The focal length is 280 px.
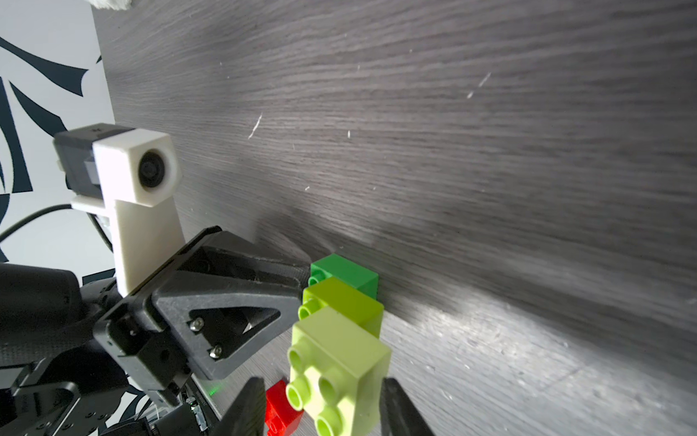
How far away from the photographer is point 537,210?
97 millimetres

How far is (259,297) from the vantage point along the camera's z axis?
0.148 metres

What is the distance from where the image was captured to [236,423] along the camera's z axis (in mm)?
69

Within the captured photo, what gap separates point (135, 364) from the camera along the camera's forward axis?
0.477 feet

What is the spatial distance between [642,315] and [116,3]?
0.463 meters

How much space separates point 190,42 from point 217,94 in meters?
0.057

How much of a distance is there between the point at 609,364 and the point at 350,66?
141mm

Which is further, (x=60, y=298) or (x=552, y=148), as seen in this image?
(x=60, y=298)

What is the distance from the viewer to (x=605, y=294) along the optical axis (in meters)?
0.090

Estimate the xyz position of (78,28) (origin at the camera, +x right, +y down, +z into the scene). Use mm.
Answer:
(-464, -303, 465)

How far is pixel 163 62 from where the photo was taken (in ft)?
0.918

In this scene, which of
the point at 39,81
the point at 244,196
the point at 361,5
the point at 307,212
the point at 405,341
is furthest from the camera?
the point at 39,81

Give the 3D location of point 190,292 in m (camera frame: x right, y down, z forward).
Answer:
(-0.084, 0.037, 0.143)

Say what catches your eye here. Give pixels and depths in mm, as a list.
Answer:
- pale lime brick (341, 350): 97 mm

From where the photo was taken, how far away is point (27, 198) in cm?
46.0

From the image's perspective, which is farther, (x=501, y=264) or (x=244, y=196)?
(x=244, y=196)

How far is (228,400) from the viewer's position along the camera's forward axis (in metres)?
0.367

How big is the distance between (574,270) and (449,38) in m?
0.083
